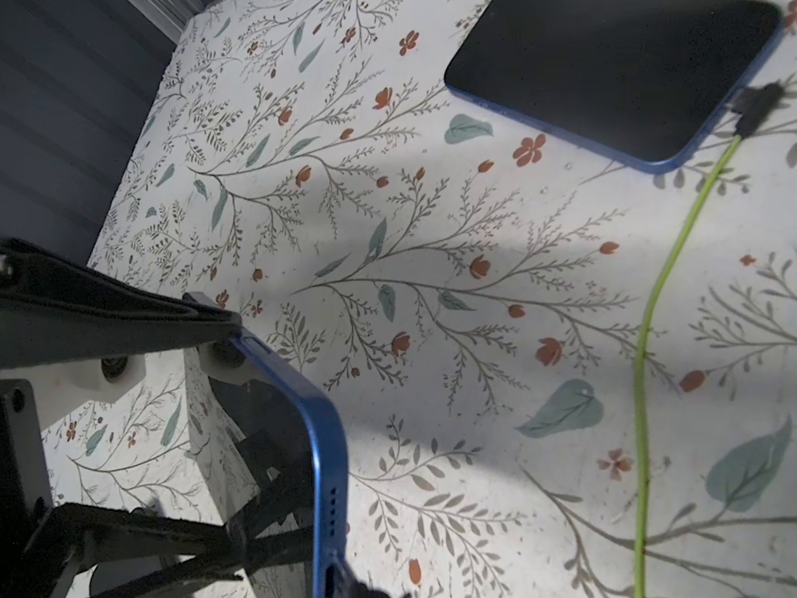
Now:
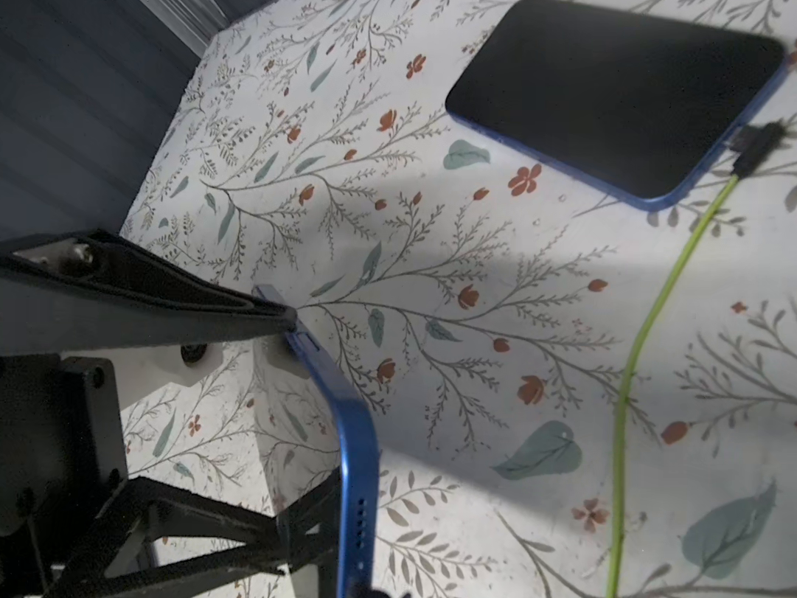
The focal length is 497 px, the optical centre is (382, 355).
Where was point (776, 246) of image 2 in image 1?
[780, 201]
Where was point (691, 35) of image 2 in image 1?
[687, 1]
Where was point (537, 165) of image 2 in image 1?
[541, 135]
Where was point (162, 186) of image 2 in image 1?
[146, 175]
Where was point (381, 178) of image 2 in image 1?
[381, 155]
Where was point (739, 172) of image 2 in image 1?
[741, 132]
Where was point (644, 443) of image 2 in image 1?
[663, 393]
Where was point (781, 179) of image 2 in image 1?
[781, 137]
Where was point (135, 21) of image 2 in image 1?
[106, 5]
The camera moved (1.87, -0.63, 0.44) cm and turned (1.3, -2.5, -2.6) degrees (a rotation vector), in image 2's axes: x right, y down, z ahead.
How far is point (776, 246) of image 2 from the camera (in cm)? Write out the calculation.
Same point in image 1: (780, 201)
Lens distortion: small, but non-square pixels can throw off triangulation
Depth ~ 16.6 cm
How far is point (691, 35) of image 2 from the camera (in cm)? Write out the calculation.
Same point in image 1: (687, 1)
Lens distortion: small, but non-square pixels can throw off triangulation
Depth ~ 20.5 cm
